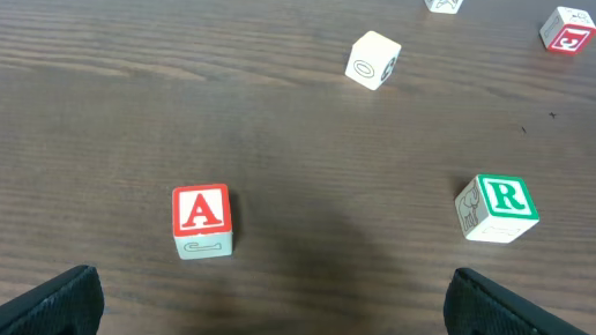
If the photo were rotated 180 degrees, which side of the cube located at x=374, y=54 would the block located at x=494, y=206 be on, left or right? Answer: Left.
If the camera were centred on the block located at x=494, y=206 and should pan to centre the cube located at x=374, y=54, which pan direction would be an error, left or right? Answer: Right.
